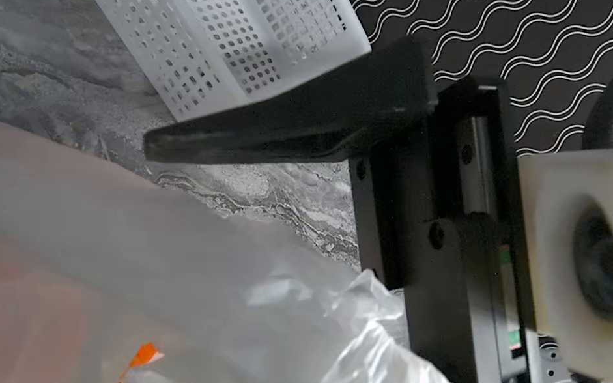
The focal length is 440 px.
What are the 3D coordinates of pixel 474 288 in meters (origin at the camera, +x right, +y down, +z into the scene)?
(0.050, 0.027, 0.122)

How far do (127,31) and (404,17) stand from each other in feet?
1.589

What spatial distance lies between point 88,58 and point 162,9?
0.258 feet

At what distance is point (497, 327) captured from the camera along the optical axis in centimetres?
12.2

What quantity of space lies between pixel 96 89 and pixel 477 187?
0.334 m

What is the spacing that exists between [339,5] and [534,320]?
1.551 ft

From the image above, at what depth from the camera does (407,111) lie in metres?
0.124

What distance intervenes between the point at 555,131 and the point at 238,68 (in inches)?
18.42

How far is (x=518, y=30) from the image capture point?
63.8 centimetres

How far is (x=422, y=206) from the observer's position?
13.9cm

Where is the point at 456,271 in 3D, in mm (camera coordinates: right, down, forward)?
(46, 23, 126)

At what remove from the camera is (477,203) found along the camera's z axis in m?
0.128

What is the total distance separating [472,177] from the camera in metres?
0.130

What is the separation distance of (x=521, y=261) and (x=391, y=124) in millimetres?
55

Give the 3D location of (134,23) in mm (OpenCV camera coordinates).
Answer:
(-126, -118, 382)

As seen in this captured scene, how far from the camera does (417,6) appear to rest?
72.4 cm

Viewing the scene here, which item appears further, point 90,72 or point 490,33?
point 490,33

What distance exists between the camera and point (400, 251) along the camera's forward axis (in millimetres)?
152

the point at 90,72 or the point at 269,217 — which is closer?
the point at 90,72

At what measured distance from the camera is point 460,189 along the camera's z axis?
0.439 feet

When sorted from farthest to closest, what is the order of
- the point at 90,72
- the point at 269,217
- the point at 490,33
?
the point at 490,33 > the point at 269,217 > the point at 90,72

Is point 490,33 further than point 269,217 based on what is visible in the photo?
Yes

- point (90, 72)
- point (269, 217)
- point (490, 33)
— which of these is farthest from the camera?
point (490, 33)
